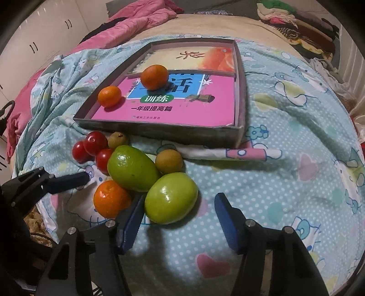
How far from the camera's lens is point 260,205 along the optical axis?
0.104 meters

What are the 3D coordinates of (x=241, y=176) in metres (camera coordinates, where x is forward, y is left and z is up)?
(0.118, -0.055, -0.015)

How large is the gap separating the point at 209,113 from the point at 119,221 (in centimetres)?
13.9

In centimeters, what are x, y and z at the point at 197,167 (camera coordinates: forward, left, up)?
(13.2, -1.5, -0.8)

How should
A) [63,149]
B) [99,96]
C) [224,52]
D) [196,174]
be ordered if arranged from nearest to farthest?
[196,174]
[63,149]
[99,96]
[224,52]

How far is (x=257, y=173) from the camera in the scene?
0.116 metres

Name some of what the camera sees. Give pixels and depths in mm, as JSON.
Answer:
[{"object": "pink book", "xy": [182, 102], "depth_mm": 168}, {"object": "quilt", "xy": [296, 182], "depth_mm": 100}, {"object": "tray", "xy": [159, 130], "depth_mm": 128}]

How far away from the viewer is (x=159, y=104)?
0.569 feet

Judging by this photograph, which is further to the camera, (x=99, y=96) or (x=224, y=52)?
(x=224, y=52)

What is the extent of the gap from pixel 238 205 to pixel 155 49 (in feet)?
1.263

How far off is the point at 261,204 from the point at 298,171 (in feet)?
0.165

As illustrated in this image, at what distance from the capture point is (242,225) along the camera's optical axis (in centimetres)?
7.4

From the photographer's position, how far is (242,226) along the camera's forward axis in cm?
7.2

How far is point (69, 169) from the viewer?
15.8 cm

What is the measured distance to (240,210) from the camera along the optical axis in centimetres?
8.8

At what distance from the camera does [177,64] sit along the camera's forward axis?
21.0cm

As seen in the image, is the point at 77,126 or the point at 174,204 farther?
the point at 77,126
